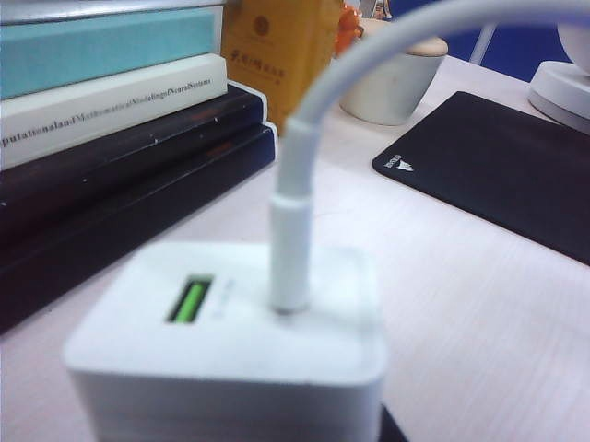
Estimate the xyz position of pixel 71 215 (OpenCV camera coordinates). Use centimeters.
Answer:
(-10.3, -0.3, 18.8)

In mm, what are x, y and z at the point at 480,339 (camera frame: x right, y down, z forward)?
(91, 60, 215)

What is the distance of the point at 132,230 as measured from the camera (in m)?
0.213

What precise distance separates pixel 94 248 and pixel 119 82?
0.276ft

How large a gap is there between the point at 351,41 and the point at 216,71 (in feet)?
0.545

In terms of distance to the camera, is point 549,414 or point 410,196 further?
point 410,196

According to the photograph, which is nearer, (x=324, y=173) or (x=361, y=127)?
(x=324, y=173)

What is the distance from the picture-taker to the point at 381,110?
0.416 m

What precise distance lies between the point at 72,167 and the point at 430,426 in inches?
7.43

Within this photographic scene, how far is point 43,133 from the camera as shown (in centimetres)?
18.2

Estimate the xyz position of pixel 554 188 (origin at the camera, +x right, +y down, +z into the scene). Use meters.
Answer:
(0.220, -0.030, 0.369)

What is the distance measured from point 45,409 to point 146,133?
0.135m

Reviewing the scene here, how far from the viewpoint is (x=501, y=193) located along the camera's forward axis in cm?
34.2

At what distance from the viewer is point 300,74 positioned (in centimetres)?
32.9

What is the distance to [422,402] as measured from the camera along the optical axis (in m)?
0.179

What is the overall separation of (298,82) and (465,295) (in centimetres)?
20.3

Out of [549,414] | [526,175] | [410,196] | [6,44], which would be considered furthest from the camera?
[526,175]

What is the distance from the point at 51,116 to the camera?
0.183m

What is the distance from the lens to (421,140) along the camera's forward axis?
39.8cm

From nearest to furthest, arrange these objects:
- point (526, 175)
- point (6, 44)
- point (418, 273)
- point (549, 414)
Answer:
point (6, 44), point (549, 414), point (418, 273), point (526, 175)

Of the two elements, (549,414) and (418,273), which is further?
(418,273)

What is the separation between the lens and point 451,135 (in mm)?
423

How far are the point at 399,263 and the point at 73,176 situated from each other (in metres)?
0.178
